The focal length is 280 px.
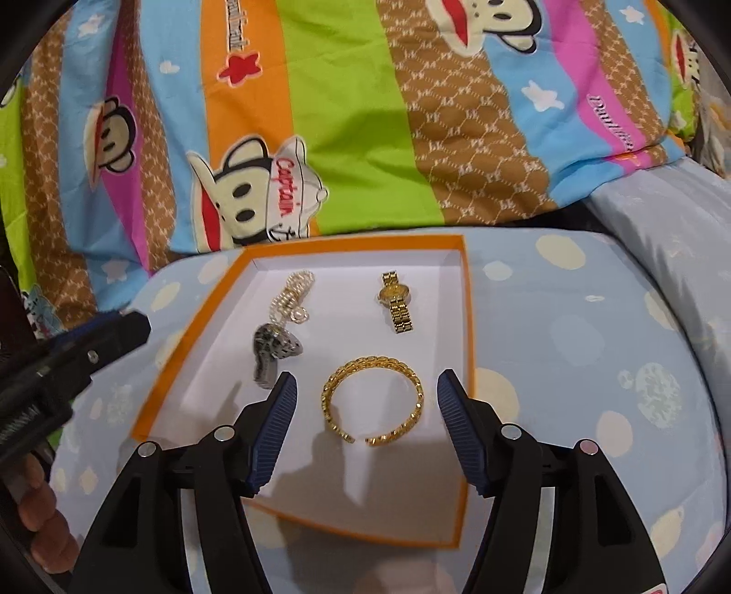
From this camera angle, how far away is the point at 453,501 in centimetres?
11.0

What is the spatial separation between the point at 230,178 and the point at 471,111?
0.324m

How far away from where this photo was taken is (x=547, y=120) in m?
0.257

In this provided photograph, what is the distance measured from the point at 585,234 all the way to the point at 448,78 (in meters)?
0.255

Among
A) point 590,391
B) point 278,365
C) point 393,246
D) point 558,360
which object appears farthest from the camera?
point 393,246

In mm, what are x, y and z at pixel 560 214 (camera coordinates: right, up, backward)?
(227, 109, -265)

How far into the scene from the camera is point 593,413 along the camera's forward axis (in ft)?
0.386

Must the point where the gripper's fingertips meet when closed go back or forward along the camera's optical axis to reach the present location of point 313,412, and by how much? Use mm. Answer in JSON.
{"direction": "forward", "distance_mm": 33}

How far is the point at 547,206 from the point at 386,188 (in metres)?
0.194

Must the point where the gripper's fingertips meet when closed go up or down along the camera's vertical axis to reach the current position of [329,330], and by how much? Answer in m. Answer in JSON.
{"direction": "up", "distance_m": 0.020}

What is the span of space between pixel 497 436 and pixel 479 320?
123 millimetres

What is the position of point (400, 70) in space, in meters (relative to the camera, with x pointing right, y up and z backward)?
(0.043, 0.307, -0.270)

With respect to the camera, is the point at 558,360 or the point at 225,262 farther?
the point at 225,262

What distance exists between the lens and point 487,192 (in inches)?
11.13

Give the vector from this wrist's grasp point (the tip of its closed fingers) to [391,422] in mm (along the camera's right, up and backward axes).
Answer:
(12, -27, -20)

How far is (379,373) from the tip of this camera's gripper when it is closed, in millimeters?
44

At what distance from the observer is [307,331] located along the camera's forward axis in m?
0.209

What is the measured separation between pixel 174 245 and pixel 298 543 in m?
0.443

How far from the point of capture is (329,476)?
0.434 ft

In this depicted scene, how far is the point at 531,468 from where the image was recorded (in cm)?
5.7

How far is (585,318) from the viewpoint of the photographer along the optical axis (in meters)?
0.162

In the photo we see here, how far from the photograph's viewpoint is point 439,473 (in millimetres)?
123

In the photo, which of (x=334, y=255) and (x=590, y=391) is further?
(x=334, y=255)

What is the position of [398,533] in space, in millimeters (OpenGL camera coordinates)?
(15, -109, -105)

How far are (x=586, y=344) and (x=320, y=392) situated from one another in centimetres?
18.1

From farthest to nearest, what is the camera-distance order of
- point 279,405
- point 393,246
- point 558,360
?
point 393,246
point 558,360
point 279,405
